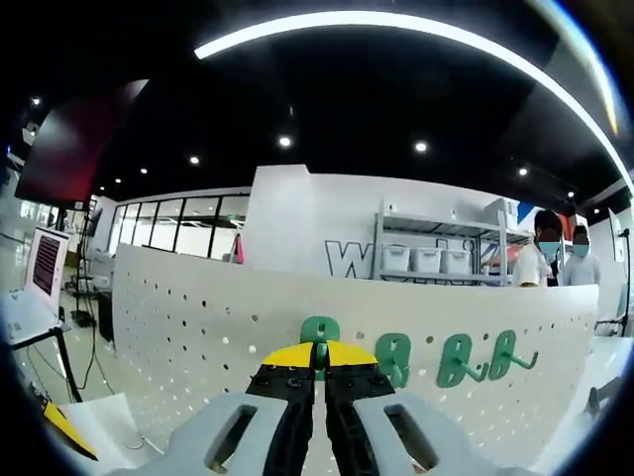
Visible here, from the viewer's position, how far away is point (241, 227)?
134.77 inches

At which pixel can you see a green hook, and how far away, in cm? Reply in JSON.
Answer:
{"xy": [319, 330], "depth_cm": 12.8}

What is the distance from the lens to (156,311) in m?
0.167

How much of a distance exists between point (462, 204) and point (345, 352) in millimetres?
3129

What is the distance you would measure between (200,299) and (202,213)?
4223 millimetres

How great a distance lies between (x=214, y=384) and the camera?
14.2 cm

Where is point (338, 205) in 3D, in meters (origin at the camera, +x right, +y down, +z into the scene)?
(0.233, -0.514, 2.679)

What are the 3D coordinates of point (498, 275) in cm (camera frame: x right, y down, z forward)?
(210.9, 35.0, 179.3)

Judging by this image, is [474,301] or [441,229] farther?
[441,229]

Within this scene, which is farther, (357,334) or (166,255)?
(166,255)

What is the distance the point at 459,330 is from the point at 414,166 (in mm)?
2935

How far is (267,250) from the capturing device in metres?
2.575

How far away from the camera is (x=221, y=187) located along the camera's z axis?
374.5cm

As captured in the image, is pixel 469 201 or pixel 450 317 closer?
pixel 450 317

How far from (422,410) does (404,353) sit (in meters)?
0.084

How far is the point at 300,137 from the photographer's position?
8.175ft

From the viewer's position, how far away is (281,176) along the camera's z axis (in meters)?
2.716

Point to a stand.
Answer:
[45,277]

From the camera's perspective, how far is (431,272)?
1833 mm
